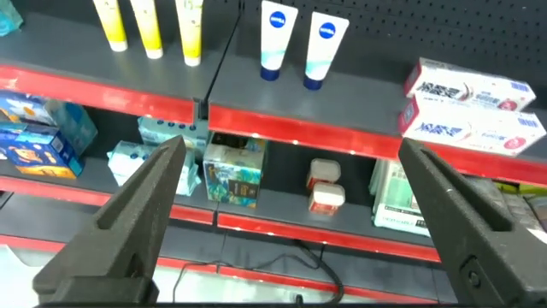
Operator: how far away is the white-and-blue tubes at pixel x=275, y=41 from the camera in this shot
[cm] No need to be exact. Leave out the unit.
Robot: 43
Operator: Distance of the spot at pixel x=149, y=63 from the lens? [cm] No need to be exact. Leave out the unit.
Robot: 47
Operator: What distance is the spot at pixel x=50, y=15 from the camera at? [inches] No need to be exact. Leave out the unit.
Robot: 20
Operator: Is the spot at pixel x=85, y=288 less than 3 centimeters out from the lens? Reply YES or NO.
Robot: NO
